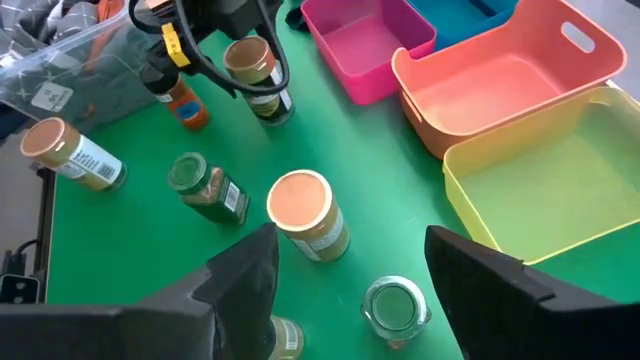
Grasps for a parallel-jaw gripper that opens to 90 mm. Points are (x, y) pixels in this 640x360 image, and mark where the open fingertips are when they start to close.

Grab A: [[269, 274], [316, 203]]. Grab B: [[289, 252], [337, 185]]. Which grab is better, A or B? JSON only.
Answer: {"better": "B", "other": "finger_hits_object"}

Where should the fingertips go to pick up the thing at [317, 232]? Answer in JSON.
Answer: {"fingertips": [[272, 237], [343, 189]]}

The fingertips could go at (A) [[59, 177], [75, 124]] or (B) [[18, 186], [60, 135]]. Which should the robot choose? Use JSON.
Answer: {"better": "A", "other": "finger_hits_object"}

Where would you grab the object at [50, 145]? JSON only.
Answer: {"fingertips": [[41, 175], [87, 126]]}

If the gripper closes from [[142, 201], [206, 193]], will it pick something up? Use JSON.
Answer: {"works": false, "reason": "finger_hits_object"}

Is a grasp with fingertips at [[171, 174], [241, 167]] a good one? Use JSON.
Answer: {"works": true}

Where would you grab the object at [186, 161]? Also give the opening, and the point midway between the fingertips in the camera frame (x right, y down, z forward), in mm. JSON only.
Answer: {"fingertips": [[176, 208], [219, 157]], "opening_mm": 71, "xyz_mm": [-136, 0, 354]}

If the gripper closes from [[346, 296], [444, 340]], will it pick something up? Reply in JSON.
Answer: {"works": true}

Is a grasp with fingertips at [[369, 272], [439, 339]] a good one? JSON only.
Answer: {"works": true}

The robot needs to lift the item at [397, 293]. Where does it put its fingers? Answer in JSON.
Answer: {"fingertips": [[351, 317], [438, 306]]}

